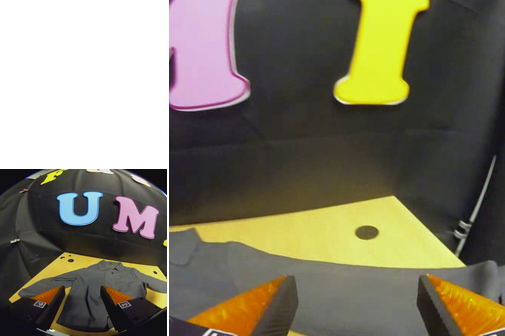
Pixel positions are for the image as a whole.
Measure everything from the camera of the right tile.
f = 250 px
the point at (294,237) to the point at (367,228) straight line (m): 0.16
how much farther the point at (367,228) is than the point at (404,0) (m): 0.17
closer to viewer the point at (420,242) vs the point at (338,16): point at (338,16)
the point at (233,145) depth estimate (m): 0.45
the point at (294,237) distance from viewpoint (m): 0.49
